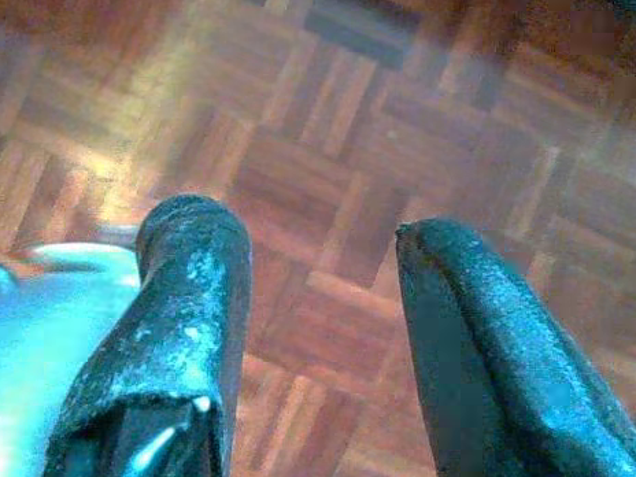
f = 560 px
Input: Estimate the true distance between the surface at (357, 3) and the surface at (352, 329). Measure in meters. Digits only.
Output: 0.391
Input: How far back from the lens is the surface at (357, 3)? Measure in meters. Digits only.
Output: 0.638
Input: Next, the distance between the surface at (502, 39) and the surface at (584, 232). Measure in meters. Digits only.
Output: 0.267
